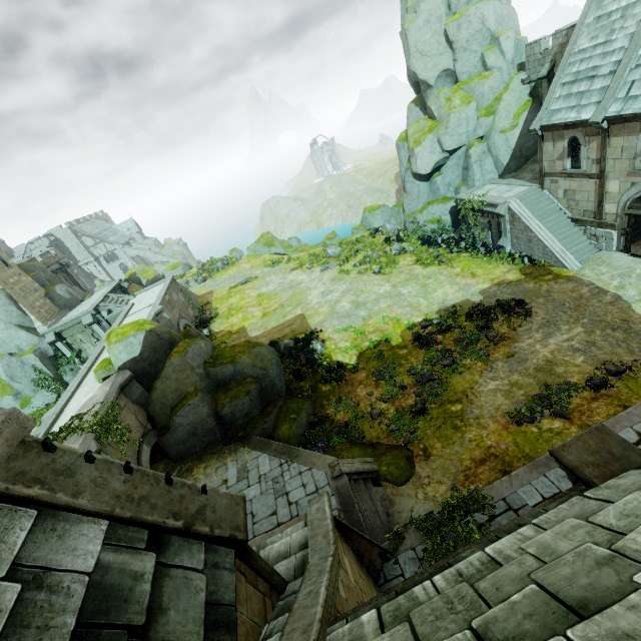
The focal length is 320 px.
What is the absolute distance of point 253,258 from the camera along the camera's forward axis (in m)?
44.1

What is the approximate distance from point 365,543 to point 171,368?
1243 centimetres

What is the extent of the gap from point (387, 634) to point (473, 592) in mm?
974

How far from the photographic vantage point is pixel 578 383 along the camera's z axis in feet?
44.5

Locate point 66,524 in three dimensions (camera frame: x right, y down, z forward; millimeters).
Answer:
(-2830, 2272, 3572)

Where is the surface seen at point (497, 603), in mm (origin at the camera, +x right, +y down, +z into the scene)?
(1601, 2562, 2902)

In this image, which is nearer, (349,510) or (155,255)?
(349,510)

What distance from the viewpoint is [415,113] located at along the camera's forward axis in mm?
30766

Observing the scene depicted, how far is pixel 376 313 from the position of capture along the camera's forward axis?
74.6 feet

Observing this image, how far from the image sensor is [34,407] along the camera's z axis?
27719 millimetres

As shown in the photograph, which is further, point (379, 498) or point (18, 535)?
point (379, 498)

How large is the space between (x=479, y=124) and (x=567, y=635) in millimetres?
31000

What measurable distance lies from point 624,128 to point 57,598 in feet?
82.2

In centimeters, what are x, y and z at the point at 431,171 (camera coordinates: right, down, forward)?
(998, -1341, 2891)

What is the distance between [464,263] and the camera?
23812 mm

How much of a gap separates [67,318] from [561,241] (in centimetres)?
3854

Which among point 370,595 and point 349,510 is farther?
point 349,510

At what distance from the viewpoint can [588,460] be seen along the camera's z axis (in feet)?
13.7

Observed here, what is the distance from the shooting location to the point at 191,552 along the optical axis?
424cm

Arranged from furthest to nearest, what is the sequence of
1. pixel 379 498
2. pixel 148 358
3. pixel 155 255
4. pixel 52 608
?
pixel 155 255 → pixel 148 358 → pixel 379 498 → pixel 52 608

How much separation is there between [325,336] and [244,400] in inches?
286

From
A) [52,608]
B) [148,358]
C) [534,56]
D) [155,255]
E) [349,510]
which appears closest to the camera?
[52,608]

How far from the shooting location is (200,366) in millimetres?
17266
